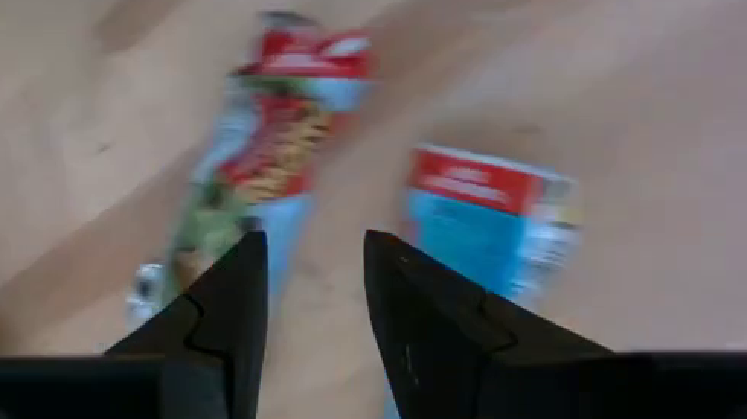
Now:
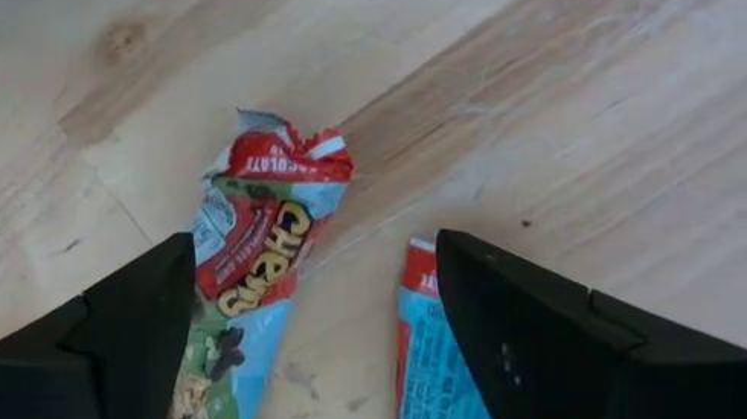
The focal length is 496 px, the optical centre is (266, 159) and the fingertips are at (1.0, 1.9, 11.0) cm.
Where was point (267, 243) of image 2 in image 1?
[289, 136]
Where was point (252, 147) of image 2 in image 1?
[276, 46]
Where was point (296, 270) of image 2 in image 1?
[315, 157]
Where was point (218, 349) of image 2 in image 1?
[241, 235]
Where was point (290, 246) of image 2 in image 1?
[311, 138]
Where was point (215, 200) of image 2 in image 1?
[241, 99]
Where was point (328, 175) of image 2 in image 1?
[348, 73]
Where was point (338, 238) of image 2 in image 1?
[357, 132]
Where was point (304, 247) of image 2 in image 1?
[324, 140]
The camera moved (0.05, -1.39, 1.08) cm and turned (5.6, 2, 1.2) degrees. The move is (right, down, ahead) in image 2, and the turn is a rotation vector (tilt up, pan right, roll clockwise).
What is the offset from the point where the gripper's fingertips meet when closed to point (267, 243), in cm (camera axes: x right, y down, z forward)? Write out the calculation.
Same point in image 1: (289, 136)
Lens distortion: small
With the camera's turn undone = (289, 136) rotated by (-5.6, -2, -1.2) degrees = (272, 184)
Parallax in y = 184 − 243 = -59 px
Pixels from centre = 184 − 159 = 25 px
Depth = (focal length × move down − pixels from centre × move ahead) ÷ parallax = (496 × (-1.39) − 25 × 1.08) ÷ (-59) = (-689.44 − 27) ÷ (-59) = -716.44 ÷ (-59) = 12.1 cm
Right of the camera = (x − centre x) × depth ÷ focal length = (267 − 266) × 12.1 ÷ 496 = 0.0 cm
Down from the camera = (y − centre y) × depth ÷ focal length = (243 − 159) × 12.1 ÷ 496 = 2.0 cm
From the fingertips = (right, down, depth) − fingertips = (0.0, 2.0, 12.1) − (1.0, 1.9, 11.0) = (-1.0, 0.1, 1.1) cm
Is that point where the fingertips would close? maybe
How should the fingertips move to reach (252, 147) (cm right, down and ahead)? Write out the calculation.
Same point in image 1: (276, 46)
Lens distortion: small
With the camera's turn undone = (276, 46) rotated by (-5.6, -2, -1.2) degrees = (257, 96)
Parallax in y = 96 − 147 = -51 px
Pixels from centre = 96 − 159 = -63 px
Depth = (focal length × move down − pixels from centre × move ahead) ÷ parallax = (496 × (-1.39) − (-63) × 1.08) ÷ (-51) = (-689.44 − (-68.04)) ÷ (-51) = -621.4 ÷ (-51) = 12.2 cm
Right of the camera = (x − centre x) × depth ÷ focal length = (252 − 266) × 12.2 ÷ 496 = -0.3 cm
Down from the camera = (y − centre y) × depth ÷ focal length = (147 − 159) × 12.2 ÷ 496 = -0.3 cm
From the fingertips = (right, down, depth) − fingertips = (-0.3, -0.3, 12.2) − (1.0, 1.9, 11.0) = (-1.3, -2.2, 1.2) cm
Is that point where the fingertips would close? no
